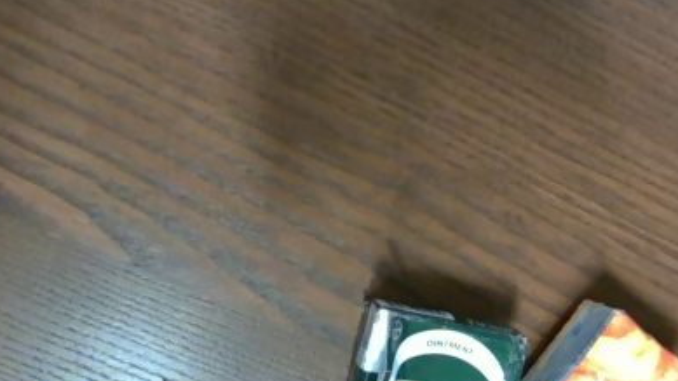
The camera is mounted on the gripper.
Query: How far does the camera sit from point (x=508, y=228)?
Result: 246 mm or so.
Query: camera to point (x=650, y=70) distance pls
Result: 254 mm from the camera.
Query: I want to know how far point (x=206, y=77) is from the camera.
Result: Looks like 232 mm.
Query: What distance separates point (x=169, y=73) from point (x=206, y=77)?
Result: Roughly 15 mm in a straight line.
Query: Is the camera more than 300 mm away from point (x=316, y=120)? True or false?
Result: false
